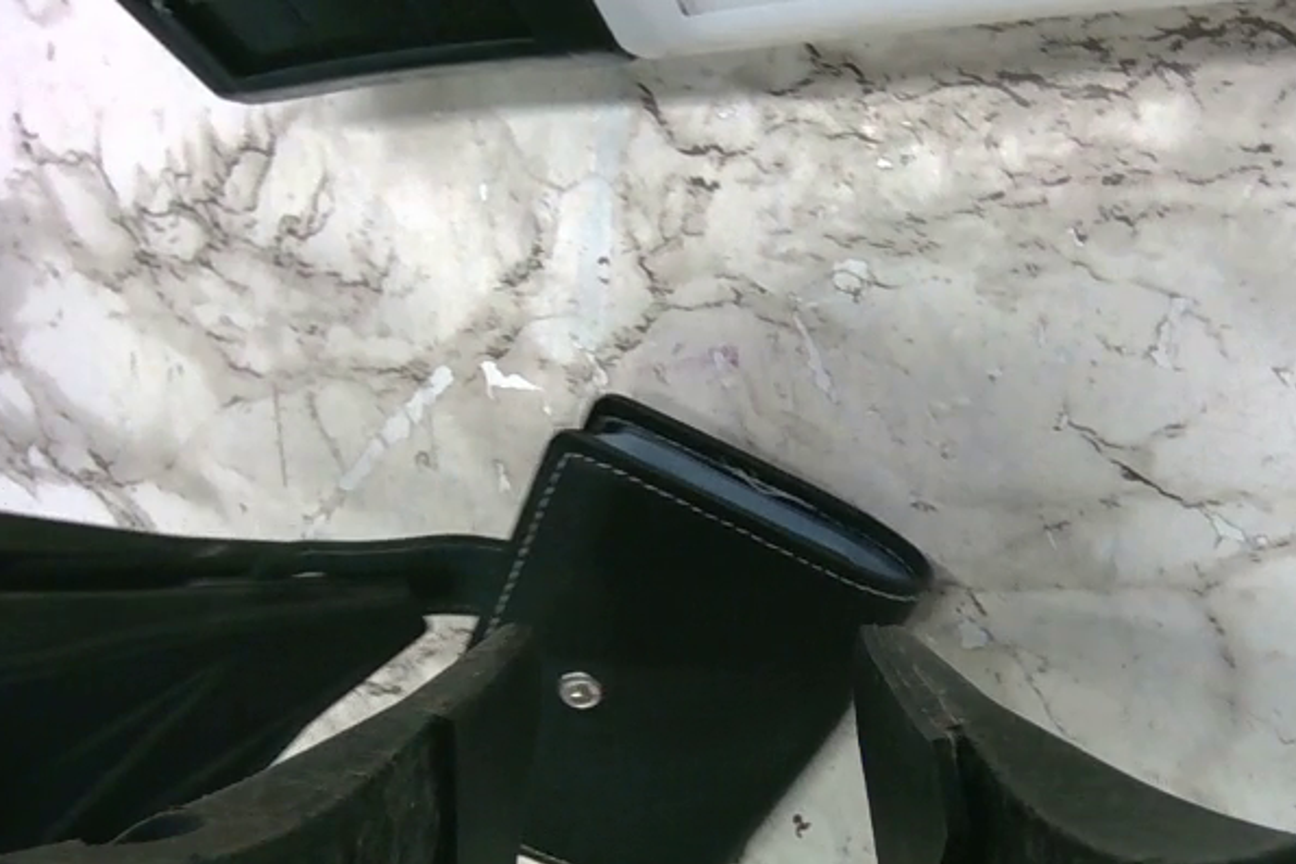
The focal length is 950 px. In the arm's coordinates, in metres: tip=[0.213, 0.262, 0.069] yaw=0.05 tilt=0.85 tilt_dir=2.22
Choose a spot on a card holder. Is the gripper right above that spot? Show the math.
Card holder: pixel (700, 575)
Where the gripper would land: (805, 592)
Offset right in the image ≈ -0.019 m
Offset up in the image ≈ 0.003 m
Image right, in the arm's axes = (cos(yaw), sin(yaw)) = (cos(0.05), sin(0.05)) = (0.999, 0.050)
Image up, in the arm's axes = (-sin(yaw), cos(yaw)) = (-0.050, 0.999)
Move = offset right × image right + offset up × image up = -0.019 × (0.999, 0.050) + 0.003 × (-0.050, 0.999) = (-0.019, 0.002) m
Target = tip + move = (0.213, 0.262) + (-0.019, 0.002) = (0.194, 0.264) m
Length of the move = √((-0.019)² + 0.002²) = 0.019 m
Lined up (within 0.02 m)? 0.019 < 0.02, so yes
